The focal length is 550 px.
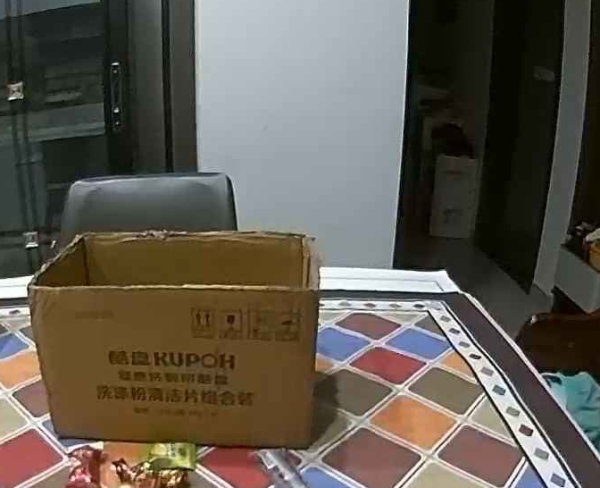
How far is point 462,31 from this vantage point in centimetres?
378.0

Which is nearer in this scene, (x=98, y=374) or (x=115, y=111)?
(x=98, y=374)

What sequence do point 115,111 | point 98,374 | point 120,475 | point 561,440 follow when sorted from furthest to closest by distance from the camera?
point 115,111
point 561,440
point 98,374
point 120,475

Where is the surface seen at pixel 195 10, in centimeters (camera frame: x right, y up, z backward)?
(-27.6, 68.6, -146.7)

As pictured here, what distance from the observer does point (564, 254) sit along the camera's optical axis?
8.218ft

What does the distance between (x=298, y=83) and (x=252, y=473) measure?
1.31 m

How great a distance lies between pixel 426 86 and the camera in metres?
4.00

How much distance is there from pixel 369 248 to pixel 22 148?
116.4 centimetres

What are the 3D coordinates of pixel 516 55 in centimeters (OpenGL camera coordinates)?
(138.3, 129.2, -326.3)

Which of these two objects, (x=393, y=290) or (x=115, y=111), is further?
(x=115, y=111)

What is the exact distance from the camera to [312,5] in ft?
4.89

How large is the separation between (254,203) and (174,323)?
4.099 ft

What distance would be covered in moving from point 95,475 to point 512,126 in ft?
11.40

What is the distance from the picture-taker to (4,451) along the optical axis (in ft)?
1.40

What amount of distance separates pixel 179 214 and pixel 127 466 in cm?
78.8

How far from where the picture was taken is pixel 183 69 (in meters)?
1.52

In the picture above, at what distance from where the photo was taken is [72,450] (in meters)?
0.41

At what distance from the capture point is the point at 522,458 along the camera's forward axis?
457 millimetres

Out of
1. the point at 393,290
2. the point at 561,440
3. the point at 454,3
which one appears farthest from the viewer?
the point at 454,3

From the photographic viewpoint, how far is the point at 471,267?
3300 millimetres

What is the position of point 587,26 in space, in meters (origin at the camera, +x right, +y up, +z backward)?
(1.380, 1.152, -2.295)

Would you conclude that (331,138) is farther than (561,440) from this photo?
Yes

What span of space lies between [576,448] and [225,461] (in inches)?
13.47
